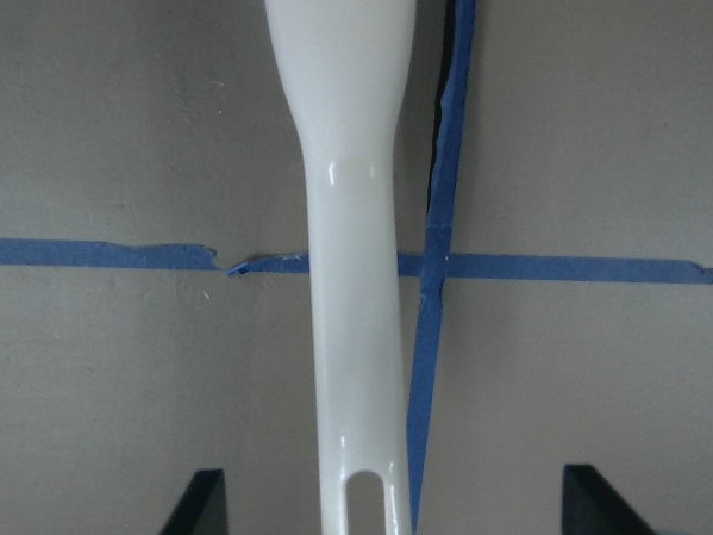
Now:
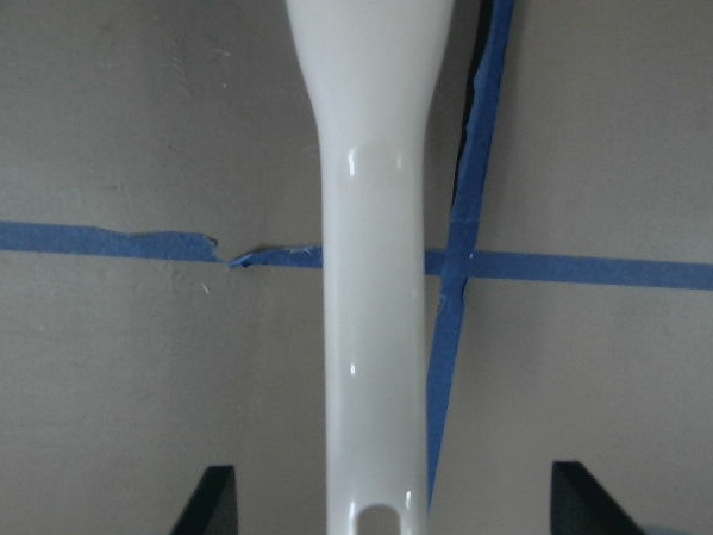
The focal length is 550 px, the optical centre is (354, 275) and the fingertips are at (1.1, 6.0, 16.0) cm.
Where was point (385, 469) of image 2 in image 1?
[370, 440]
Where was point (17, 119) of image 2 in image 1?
[35, 147]
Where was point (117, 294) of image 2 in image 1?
[126, 303]
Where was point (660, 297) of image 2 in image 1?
[621, 291]
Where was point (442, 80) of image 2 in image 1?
[413, 101]
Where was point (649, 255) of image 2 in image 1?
[608, 253]
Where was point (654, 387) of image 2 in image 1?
[622, 376]
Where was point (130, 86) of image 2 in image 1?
[136, 115]
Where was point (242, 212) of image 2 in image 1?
[238, 224]
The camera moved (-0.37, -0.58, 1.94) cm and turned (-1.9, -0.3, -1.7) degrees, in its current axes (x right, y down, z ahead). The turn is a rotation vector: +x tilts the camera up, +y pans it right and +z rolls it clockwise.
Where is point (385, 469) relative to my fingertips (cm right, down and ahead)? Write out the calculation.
Same point in image 1: (370, 440)
Lens distortion: small
Without the rotation = (370, 440) rotated by (1.9, 0.3, 1.7) degrees = (368, 421)
Parallax in y = 421 − 469 = -48 px
Pixels from centre = 421 − 275 = 146 px
Depth = (focal length × move down − pixels from centre × move ahead) / parallax = (550 × (-0.58) − 146 × 1.94) / (-48) = (-319 − 283.24) / (-48) = -602.24 / (-48) = 12.5 cm
Right of the camera = (x − centre x) × depth / focal length = (385 − 354) × 12.5 / 550 = 0.7 cm
Down from the camera = (y − centre y) × depth / focal length = (469 − 275) × 12.5 / 550 = 4.4 cm
Offset = (right, down, depth) − fingertips = (0.7, 4.4, 12.5) − (1.1, 6.0, 16.0) = (-0.4, -1.6, -3.5) cm
Between the fingers? no
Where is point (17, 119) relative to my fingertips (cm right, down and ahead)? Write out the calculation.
Same point in image 1: (35, 147)
Lens distortion: small
Without the rotation = (35, 147) rotated by (1.9, 0.3, 1.7) degrees = (40, 119)
Parallax in x = 40 − 17 = 23 px
Pixels from centre = 40 − 354 = -314 px
Depth = (focal length × move right − pixels from centre × move ahead) / parallax = (550 × (-0.37) − (-314) × 1.94) / 23 = (-203.5 − (-609.16)) / 23 = 405.66 / 23 = 17.6 cm
Right of the camera = (x − centre x) × depth / focal length = (17 − 354) × 17.6 / 550 = -10.8 cm
Down from the camera = (y − centre y) × depth / focal length = (119 − 275) × 17.6 / 550 = -5.0 cm
Offset = (right, down, depth) − fingertips = (-10.8, -5.0, 17.6) − (1.1, 6.0, 16.0) = (-11.9, -11.0, 1.6) cm
Between the fingers? no
